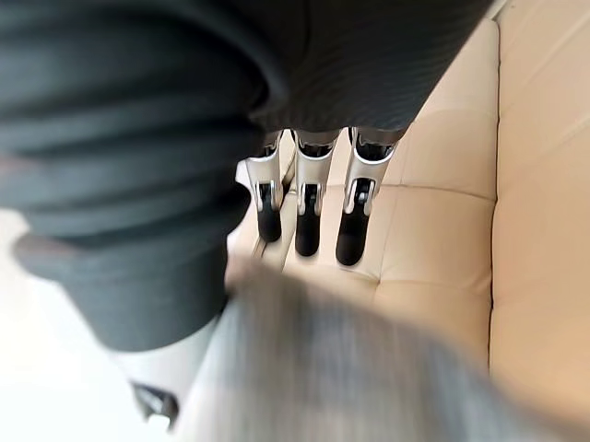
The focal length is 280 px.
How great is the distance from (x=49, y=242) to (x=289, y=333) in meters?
0.06

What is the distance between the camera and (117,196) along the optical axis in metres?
0.05

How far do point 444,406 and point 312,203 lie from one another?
4.70 inches

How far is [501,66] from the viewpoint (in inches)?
22.21

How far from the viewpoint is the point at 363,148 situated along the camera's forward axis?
0.12m

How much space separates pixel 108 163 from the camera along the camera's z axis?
4.3 cm

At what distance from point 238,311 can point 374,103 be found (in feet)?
0.21

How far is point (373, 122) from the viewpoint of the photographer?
0.231ft

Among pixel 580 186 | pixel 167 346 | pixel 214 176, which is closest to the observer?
pixel 214 176

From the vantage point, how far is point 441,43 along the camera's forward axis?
5.0 cm

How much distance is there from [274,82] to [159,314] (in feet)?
0.19

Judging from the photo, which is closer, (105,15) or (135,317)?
(105,15)

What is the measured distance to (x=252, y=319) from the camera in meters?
0.08

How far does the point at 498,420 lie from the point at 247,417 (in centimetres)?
6.4

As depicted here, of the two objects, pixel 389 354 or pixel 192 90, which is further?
pixel 389 354

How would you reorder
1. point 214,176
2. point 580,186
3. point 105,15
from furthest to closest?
point 580,186 > point 214,176 > point 105,15

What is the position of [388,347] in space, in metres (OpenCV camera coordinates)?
(0.029, 0.033, 0.079)

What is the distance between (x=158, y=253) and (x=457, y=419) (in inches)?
3.20

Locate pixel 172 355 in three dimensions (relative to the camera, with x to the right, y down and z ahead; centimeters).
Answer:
(-2.9, 3.2, 7.1)

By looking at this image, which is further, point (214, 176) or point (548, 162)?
point (548, 162)

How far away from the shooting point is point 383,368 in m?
0.08

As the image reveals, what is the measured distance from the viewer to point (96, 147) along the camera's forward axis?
0.132 feet

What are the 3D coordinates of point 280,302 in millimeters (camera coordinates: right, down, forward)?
(-2, 22, 85)
